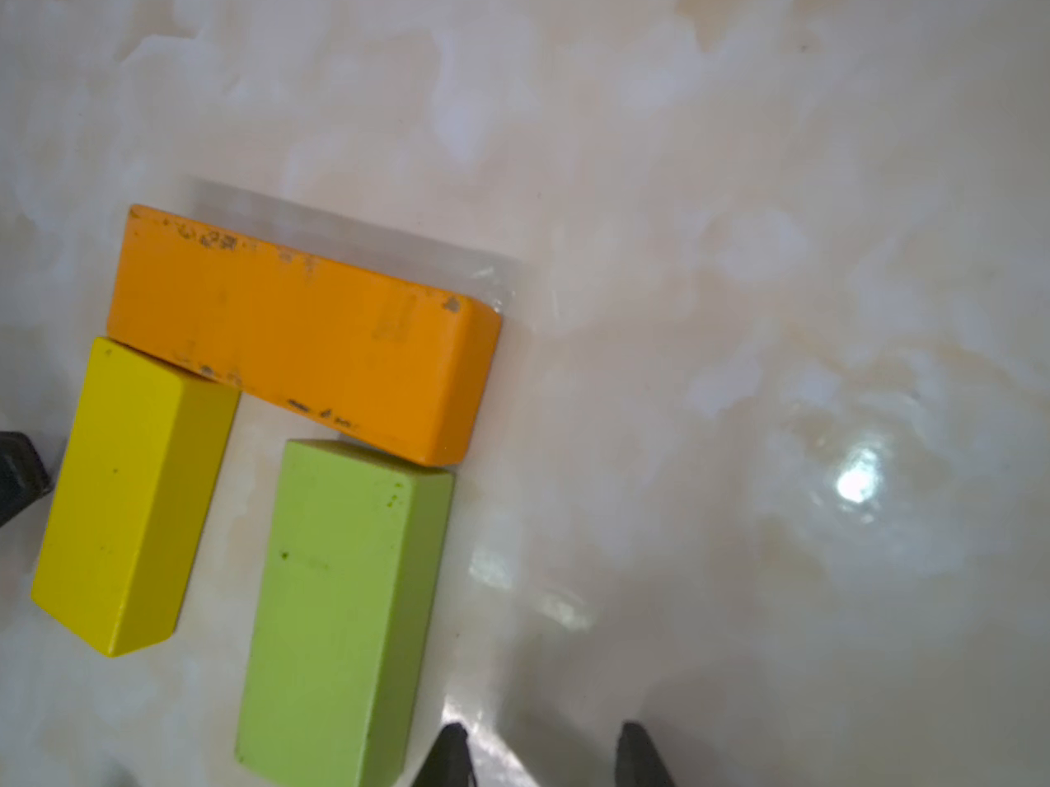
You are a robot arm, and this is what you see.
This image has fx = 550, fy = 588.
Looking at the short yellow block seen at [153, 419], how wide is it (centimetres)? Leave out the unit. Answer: 3
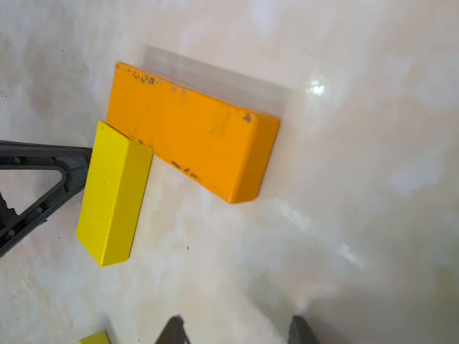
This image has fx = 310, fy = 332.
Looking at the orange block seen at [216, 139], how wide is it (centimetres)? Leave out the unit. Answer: 3
